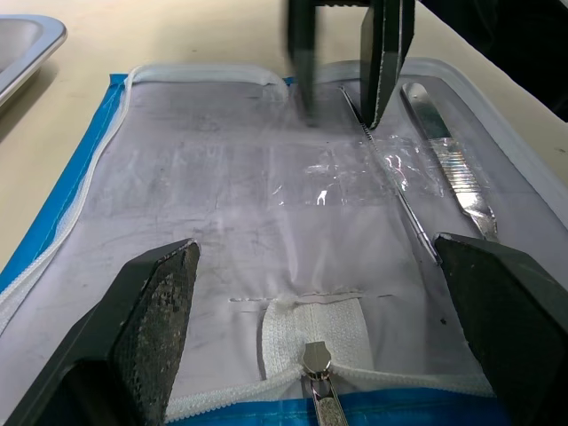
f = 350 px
Distance of the thin rod at column 399, row 194 from the lens?
A. 25.1 centimetres B. 12.2 centimetres
B
Camera distance of the spot at column 475, row 397?
A. 32.6 centimetres B. 7.8 centimetres C. 15.9 centimetres
B
Depth to the spot at column 481, row 276, please.
A. 11.3 centimetres B. 16.3 centimetres C. 23.5 centimetres D. 7.8 centimetres
D
Depth of the spot at column 374, row 177 from the viewer?
A. 117.9 centimetres B. 12.9 centimetres C. 26.9 centimetres D. 56.4 centimetres
B
Tell me if the spot at column 407, row 349 is farther away than the spot at column 82, row 178.
A. Yes B. No
B
How far from the camera would you say the spot at column 162, row 163 is?
A. 13.7 centimetres B. 8.3 centimetres
A
What's the camera's distance to the spot at column 361, row 161?
A. 13.5 centimetres B. 22.4 centimetres
A
